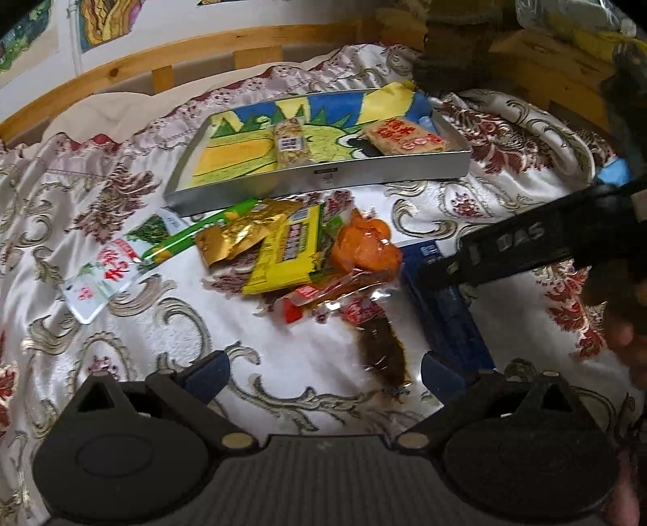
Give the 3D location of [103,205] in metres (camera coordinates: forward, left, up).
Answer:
(0.311, 0.297, 0.100)

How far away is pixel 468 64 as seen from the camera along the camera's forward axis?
36.2cm

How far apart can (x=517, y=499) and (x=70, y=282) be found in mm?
341

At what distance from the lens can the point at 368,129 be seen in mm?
361

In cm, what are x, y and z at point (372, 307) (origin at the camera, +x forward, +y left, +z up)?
(22.7, -3.6, -2.0)

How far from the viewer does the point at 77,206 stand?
34.1cm

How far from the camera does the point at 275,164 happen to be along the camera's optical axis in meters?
0.362

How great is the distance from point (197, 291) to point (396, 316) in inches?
6.15

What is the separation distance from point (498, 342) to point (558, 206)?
136 mm

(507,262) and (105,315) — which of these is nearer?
(507,262)

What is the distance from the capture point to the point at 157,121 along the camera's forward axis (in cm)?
44.5

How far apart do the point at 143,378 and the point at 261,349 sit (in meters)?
0.090

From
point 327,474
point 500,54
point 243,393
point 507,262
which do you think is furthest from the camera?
point 500,54

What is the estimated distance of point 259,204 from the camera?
303 millimetres

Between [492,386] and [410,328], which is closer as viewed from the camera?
[492,386]

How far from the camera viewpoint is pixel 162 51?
1.401 feet

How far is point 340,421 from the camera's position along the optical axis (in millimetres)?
167
